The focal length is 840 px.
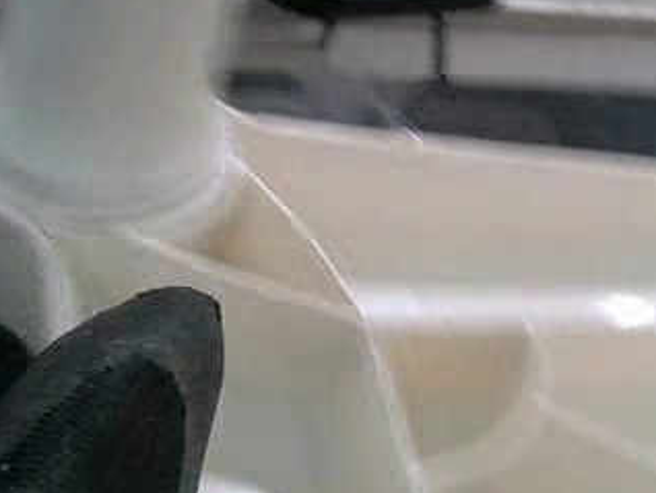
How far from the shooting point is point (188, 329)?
9.2cm

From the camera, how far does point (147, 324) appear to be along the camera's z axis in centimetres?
8.8

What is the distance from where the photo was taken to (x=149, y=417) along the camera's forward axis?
0.082 meters

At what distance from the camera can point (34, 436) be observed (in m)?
0.071

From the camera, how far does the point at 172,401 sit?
0.087 metres

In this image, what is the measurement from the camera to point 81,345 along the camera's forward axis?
0.084m

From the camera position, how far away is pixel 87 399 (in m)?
0.075
